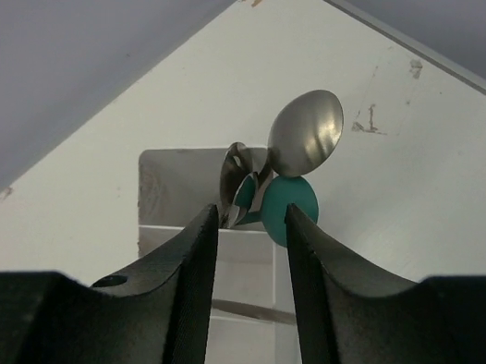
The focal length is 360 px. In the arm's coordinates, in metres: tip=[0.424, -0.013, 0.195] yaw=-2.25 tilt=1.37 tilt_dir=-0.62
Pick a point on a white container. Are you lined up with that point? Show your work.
White container: pixel (179, 179)
Going straight down, the gripper lands at: (316, 282)
Error right in the picture ≈ -0.080 m
Error up in the picture ≈ 0.059 m
Picture right, in the arm's axes = (cos(yaw), sin(yaw)) = (cos(-2.25), sin(-2.25)) = (-0.628, -0.778)
Picture up, in the arm's axes = (-sin(yaw), cos(yaw)) = (0.778, -0.628)
Move = error right × picture right + error up × picture up = -0.080 × (-0.628, -0.778) + 0.059 × (0.778, -0.628) = (0.096, 0.025) m
New position = tip + move = (0.424, -0.013) + (0.096, 0.025) = (0.520, 0.012) m
Distance to move = √(0.096² + 0.025²) = 0.099 m
Lined up (within 0.02 m)? 0.099 ≥ 0.02, so no
